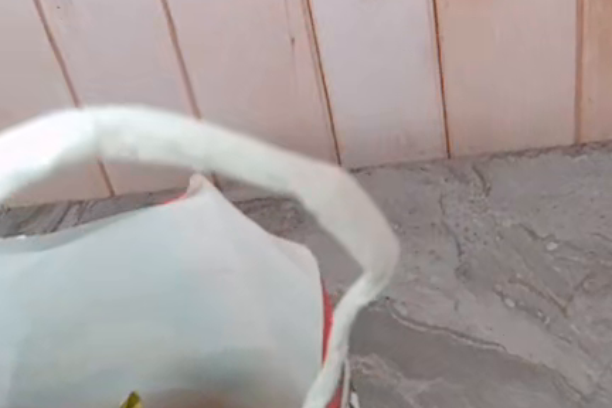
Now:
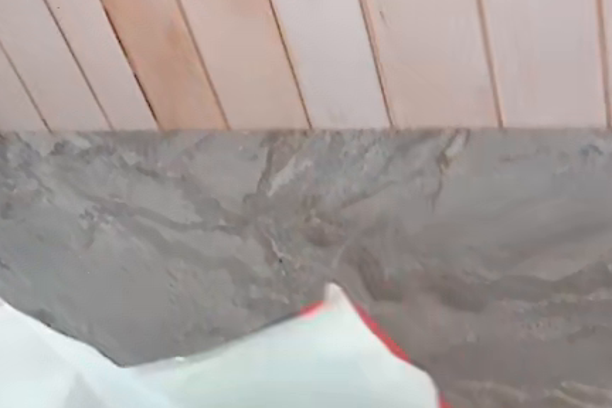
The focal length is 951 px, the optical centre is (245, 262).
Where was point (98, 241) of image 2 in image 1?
out of view
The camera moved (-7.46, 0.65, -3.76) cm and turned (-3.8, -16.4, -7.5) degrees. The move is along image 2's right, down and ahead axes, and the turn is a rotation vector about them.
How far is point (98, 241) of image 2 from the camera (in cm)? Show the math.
Match in image 1: out of view, so can't triangulate
Depth by eye ≈ 71.7 cm
